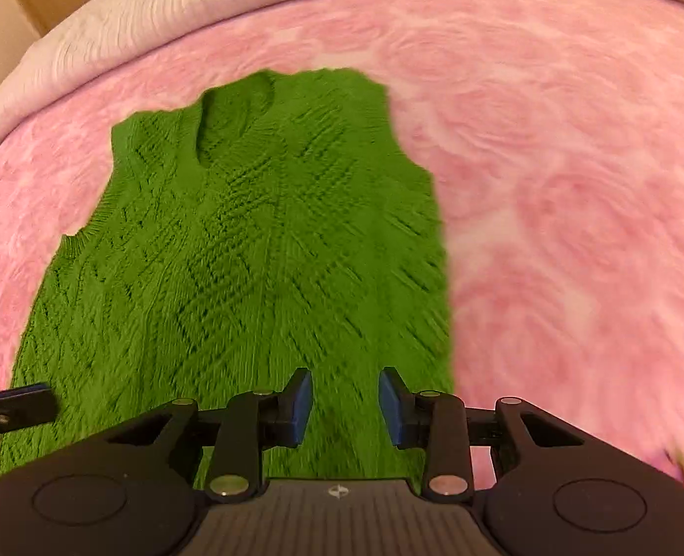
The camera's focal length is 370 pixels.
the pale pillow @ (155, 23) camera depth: 48.3 centimeters
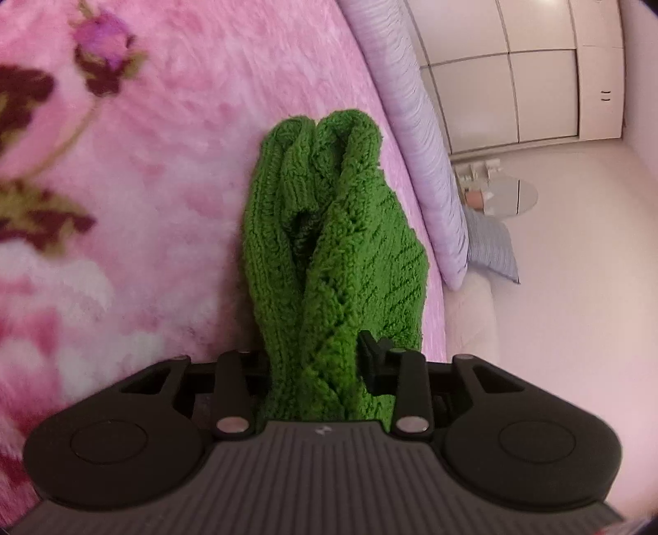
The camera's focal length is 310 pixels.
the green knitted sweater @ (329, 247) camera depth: 12.1 centimeters
